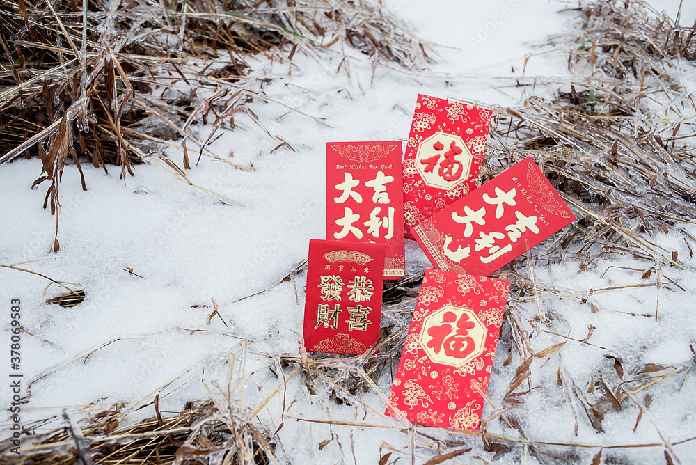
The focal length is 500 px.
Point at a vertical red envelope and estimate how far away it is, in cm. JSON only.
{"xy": [495, 223], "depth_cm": 53.1}
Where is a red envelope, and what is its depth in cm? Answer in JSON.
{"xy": [449, 349], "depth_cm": 47.7}
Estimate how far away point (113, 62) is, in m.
0.568
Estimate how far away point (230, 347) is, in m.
0.494
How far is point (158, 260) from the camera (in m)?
0.550
